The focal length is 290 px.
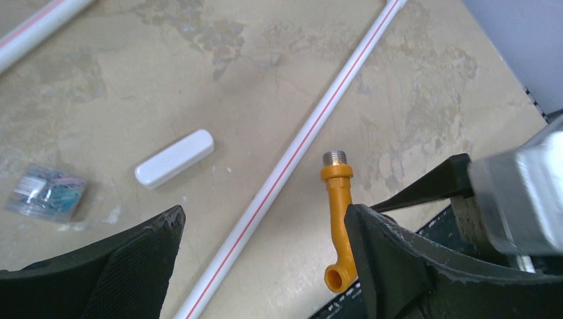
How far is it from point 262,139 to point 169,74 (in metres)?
0.165

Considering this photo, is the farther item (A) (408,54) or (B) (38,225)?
(A) (408,54)

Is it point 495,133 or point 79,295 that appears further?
point 495,133

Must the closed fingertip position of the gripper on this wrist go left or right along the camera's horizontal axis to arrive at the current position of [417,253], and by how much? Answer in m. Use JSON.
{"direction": "right", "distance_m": 0.047}

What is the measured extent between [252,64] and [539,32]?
0.587 metres

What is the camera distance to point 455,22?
1.946ft

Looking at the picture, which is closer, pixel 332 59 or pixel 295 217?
pixel 295 217

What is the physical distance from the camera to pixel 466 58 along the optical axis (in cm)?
57.7

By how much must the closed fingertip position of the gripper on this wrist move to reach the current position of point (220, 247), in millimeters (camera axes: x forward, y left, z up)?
(228, 78, -87)

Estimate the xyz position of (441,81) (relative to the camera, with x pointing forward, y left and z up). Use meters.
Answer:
(0.544, -0.300, 0.155)

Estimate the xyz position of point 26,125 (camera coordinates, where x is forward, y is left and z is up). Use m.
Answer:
(0.355, 0.326, 0.046)

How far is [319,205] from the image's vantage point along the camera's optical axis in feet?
1.393

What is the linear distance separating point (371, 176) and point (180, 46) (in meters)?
0.358

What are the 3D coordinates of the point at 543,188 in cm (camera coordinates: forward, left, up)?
(10.4, -9.5, -1.0)

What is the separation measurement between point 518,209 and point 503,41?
70.5 cm

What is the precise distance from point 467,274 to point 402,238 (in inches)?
1.27

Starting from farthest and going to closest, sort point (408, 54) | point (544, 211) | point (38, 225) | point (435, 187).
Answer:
point (408, 54)
point (38, 225)
point (435, 187)
point (544, 211)

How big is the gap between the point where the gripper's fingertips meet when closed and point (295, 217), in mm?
270

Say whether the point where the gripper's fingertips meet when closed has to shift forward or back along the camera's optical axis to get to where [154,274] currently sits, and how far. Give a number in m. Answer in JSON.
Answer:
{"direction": "back", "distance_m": 0.042}

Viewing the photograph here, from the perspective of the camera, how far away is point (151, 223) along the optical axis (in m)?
0.108

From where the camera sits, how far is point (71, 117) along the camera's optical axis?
370mm

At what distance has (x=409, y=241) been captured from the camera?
9.5 centimetres

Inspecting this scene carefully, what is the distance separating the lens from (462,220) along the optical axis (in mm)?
218

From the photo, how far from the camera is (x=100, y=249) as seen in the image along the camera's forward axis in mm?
83

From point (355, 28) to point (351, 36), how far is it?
0.020 metres

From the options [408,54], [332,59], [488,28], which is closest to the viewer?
[332,59]

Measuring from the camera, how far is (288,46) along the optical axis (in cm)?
47.8
